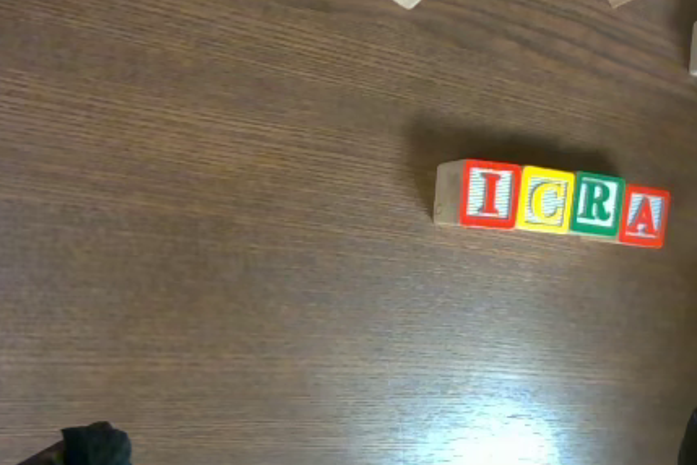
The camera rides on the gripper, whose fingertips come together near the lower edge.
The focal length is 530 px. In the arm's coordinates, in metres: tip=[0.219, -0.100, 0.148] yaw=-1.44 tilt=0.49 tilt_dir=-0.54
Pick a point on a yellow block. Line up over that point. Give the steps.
Yellow block: at (545, 194)
Spot straight below the gripper: (279, 306)
Offset right in the image ≈ 0.122 m
Offset up in the image ≈ 0.055 m
Image right, in the arm's axes = (cos(yaw), sin(yaw)) = (cos(-1.44), sin(-1.44)) = (0.130, -0.991)
Image up, in the arm's axes = (-sin(yaw), cos(yaw)) = (0.991, 0.130)
Move = offset right × image right + offset up × image up = 0.122 × (0.130, -0.991) + 0.055 × (0.991, 0.130) = (0.070, -0.114) m
Goal = tip + move = (0.219, -0.100) + (0.070, -0.114) = (0.289, -0.214) m
Length of the move = √(0.070² + (-0.114)²) = 0.134 m
Lined up already (within 0.02 m)? 0.134 ≥ 0.02, so no
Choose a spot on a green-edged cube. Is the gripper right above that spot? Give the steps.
Green-edged cube: at (600, 189)
Spot straight below the gripper: (279, 306)
Offset right in the image ≈ 0.154 m
Offset up in the image ≈ 0.057 m
Image right, in the arm's axes = (cos(yaw), sin(yaw)) = (cos(-1.44), sin(-1.44)) = (0.130, -0.991)
Image up, in the arm's axes = (-sin(yaw), cos(yaw)) = (0.991, 0.130)
Move = offset right × image right + offset up × image up = 0.154 × (0.130, -0.991) + 0.057 × (0.991, 0.130) = (0.077, -0.145) m
Goal = tip + move = (0.219, -0.100) + (0.077, -0.145) = (0.296, -0.245) m
Length of the move = √(0.077² + (-0.145)²) = 0.164 m
Lined up (within 0.02 m)? 0.164 ≥ 0.02, so no
